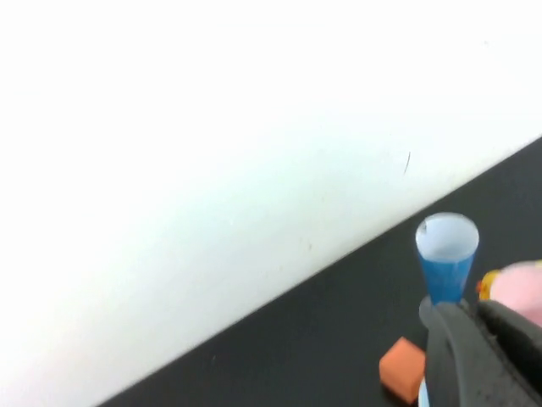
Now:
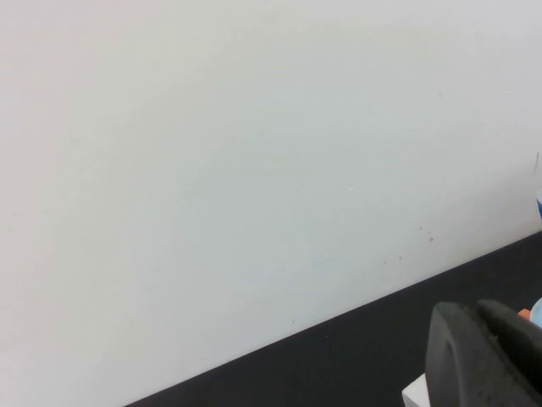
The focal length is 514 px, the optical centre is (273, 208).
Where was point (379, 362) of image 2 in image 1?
[272, 392]
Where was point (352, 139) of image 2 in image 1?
[237, 172]
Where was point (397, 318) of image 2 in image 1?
[285, 332]
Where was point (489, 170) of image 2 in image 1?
[370, 175]
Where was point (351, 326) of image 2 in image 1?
[239, 344]
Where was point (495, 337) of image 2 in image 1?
on the gripper
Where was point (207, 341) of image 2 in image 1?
[87, 387]
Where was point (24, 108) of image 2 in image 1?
out of view
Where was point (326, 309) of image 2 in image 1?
[213, 327]
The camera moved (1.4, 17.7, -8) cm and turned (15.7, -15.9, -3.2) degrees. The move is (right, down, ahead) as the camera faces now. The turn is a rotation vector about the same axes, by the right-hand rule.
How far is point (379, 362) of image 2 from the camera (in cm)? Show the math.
Match in image 1: (272, 392)
Lens distortion: small
With the camera's turn undone = (272, 392) rotated by (-15.7, 15.9, 3.2) degrees = (414, 590)
Shift in y = 590 - 362 = 228 px
Pixels from centre = 590 - 208 = 382 px
Depth = (focal length * move down - pixels from centre * move ahead) / shift = (514 * 17.7 - 382 * (-8)) / 228 = (9097.8 - (-3056)) / 228 = 12153.8 / 228 = 53.3 cm
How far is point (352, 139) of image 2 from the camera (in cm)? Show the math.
Match in image 1: (237, 172)
Lens distortion: small
With the camera's turn undone = (237, 172) rotated by (-15.7, 15.9, 3.2) degrees = (381, 318)
Shift in y = 318 - 139 = 179 px
Pixels from centre = 318 - 208 = 110 px
Depth = (focal length * move down - pixels from centre * move ahead) / shift = (514 * 17.7 - 110 * (-8)) / 179 = (9097.8 - (-880)) / 179 = 9977.8 / 179 = 55.7 cm
